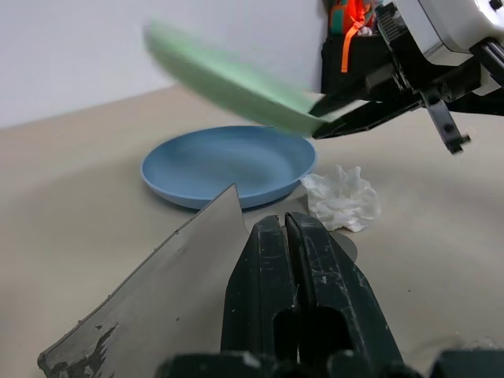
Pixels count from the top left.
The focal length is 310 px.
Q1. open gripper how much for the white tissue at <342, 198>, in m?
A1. 0.050 m.

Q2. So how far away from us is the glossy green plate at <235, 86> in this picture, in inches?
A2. 8.3 in.

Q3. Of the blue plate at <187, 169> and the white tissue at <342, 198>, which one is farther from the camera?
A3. The blue plate.

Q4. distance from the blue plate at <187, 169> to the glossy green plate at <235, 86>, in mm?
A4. 153 mm.

